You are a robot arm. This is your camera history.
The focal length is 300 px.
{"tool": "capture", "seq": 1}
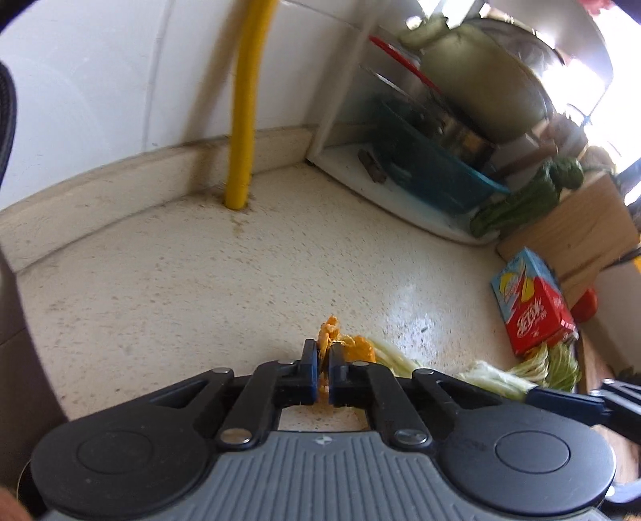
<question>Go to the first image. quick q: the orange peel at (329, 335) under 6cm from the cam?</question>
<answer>No</answer>
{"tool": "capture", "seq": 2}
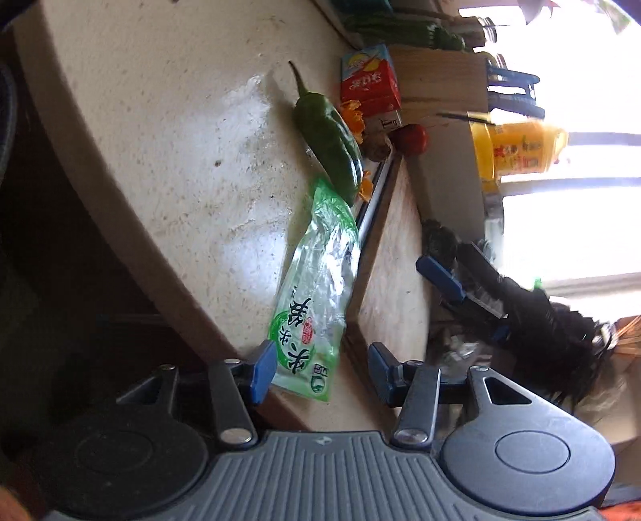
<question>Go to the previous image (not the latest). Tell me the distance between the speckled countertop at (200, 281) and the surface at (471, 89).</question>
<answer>Approx. 32.8cm</answer>
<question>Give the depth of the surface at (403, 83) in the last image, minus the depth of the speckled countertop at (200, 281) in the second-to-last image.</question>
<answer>22.7cm</answer>
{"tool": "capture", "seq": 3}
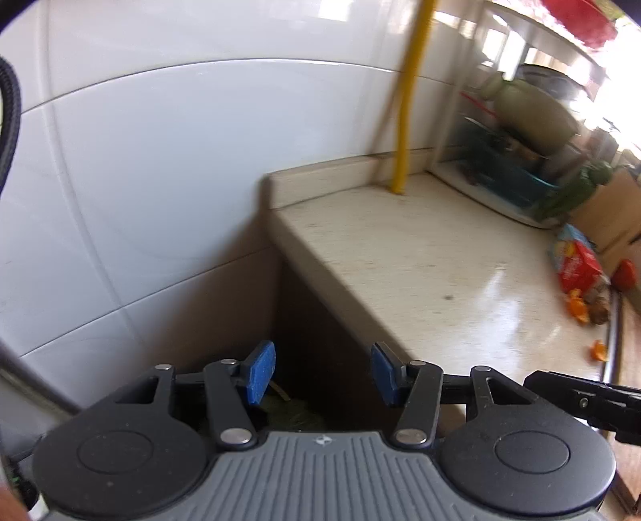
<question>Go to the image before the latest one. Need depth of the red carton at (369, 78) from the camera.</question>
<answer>Approx. 30.4cm</answer>
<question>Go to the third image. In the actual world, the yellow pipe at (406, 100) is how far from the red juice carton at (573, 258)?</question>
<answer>Approx. 34.3cm</answer>
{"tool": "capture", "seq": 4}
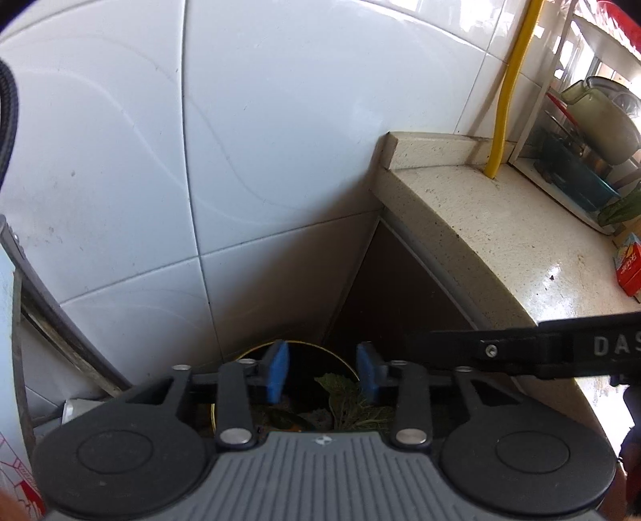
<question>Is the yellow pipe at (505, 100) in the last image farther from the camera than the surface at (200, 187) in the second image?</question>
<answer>Yes</answer>
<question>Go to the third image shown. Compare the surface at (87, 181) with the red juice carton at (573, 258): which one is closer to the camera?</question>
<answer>The surface at (87, 181)</answer>
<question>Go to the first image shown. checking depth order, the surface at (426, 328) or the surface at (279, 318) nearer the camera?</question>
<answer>The surface at (279, 318)</answer>
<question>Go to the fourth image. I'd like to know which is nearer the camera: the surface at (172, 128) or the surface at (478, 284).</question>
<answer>The surface at (172, 128)</answer>
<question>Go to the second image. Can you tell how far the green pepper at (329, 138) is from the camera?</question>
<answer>Approx. 21.4cm</answer>
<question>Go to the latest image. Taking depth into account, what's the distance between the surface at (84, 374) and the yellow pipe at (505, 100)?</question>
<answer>Approx. 68.0cm</answer>
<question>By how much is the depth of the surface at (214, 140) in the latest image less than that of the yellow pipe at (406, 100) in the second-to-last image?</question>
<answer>13.3cm</answer>
